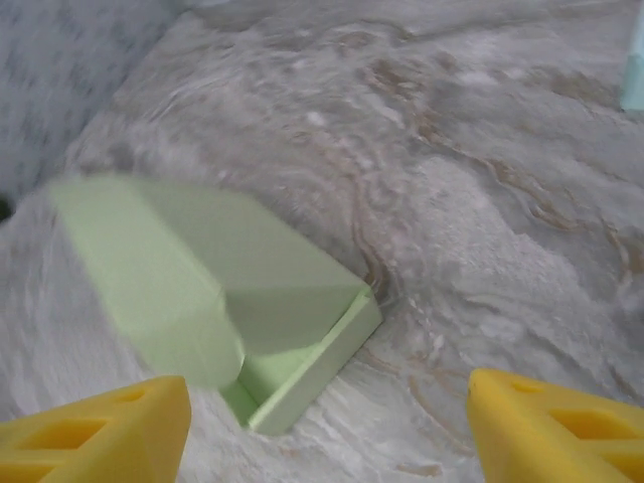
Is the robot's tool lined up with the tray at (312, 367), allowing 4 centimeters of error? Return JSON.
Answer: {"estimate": false}
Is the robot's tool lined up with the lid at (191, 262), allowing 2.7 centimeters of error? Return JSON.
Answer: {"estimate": false}
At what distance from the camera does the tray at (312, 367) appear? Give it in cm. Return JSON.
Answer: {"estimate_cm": 22.8}
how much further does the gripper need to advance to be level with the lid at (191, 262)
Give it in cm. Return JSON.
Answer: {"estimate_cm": 8.8}
